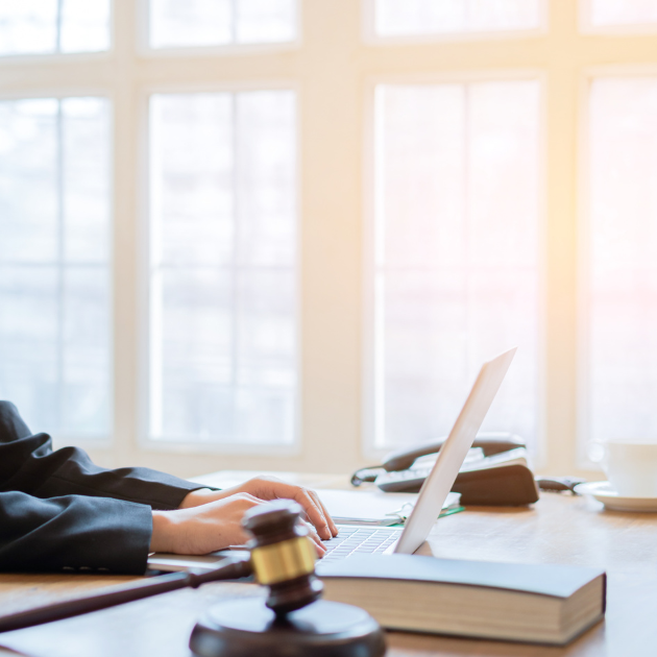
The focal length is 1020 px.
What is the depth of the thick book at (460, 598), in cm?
90.7
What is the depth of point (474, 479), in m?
1.790
